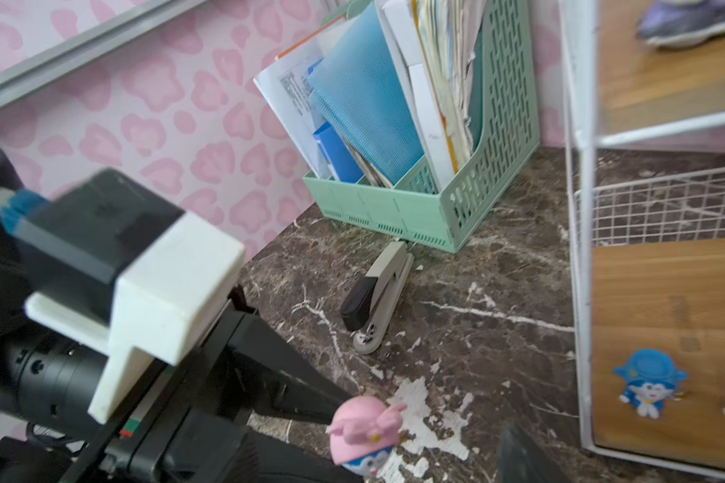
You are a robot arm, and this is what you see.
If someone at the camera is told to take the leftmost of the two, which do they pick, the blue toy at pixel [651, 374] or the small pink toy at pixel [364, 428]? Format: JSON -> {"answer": "the small pink toy"}
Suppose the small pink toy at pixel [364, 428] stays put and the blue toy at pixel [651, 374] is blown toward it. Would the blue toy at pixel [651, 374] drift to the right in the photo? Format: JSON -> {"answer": "no"}
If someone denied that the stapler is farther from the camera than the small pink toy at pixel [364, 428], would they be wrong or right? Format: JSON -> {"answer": "wrong"}
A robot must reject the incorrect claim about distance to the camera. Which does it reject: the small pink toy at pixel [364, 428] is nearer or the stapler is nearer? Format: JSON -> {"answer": "the stapler is nearer"}
